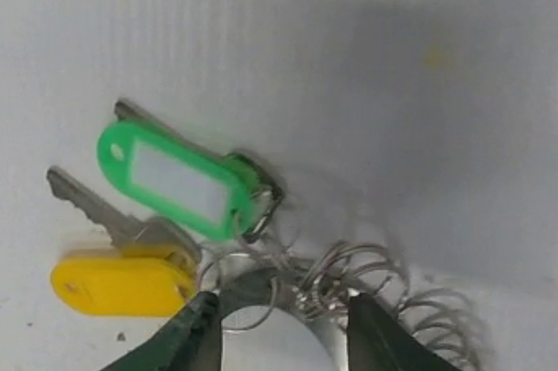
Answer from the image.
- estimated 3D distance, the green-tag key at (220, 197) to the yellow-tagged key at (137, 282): 40 millimeters.
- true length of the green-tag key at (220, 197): 52 millimeters.
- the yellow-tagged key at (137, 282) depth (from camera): 189 millimeters.
